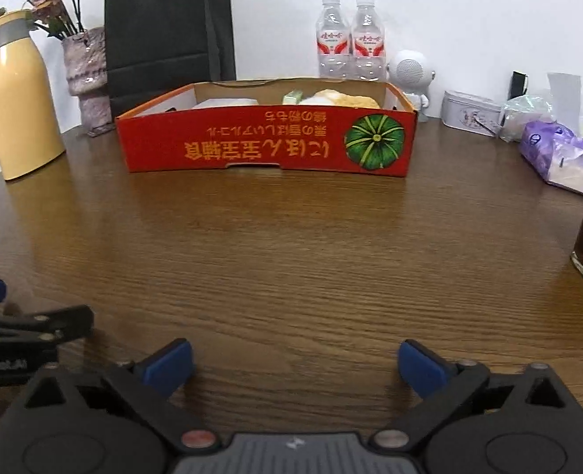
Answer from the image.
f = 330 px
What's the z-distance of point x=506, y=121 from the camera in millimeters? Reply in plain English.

Seen from the camera, point x=506, y=121 lies at a depth of 405 millimeters.

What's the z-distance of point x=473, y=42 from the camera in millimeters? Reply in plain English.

Seen from the camera, point x=473, y=42 lies at a depth of 481 millimeters.

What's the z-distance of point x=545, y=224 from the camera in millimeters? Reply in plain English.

Seen from the camera, point x=545, y=224 lies at a depth of 255 millimeters.

